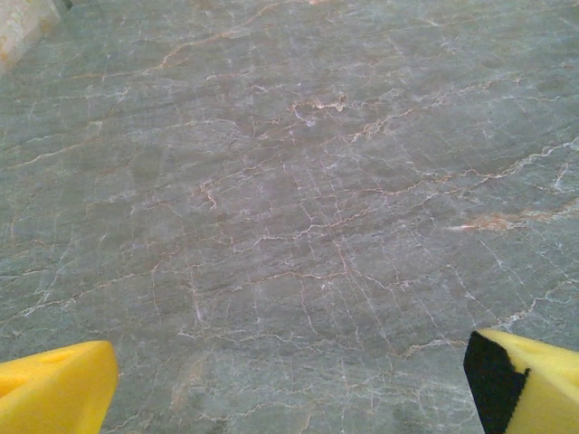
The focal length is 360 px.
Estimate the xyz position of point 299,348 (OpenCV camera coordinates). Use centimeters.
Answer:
(0.6, 5.7, 15.4)

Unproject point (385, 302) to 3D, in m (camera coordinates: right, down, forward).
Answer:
(0.046, 0.039, 0.162)

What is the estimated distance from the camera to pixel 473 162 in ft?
0.678

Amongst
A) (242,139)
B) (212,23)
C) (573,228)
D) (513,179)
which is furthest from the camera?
(212,23)

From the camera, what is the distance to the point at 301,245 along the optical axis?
7.25 inches

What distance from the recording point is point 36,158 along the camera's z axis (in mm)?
245

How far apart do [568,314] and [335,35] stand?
262 mm

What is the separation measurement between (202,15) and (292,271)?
297 mm

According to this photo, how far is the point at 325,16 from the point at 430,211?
0.755ft

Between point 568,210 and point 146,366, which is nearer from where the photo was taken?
point 146,366

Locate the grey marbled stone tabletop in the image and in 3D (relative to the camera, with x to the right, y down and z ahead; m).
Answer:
(289, 180), at (0.003, -0.022, 0.211)

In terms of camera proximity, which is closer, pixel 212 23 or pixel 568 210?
pixel 568 210

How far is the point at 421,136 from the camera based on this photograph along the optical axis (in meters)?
0.223

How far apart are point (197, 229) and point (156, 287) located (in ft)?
0.125

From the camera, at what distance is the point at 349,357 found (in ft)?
0.492

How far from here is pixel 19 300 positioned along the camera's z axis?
0.180m

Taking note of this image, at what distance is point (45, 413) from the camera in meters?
0.069

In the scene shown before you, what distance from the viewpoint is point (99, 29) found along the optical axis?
0.352m
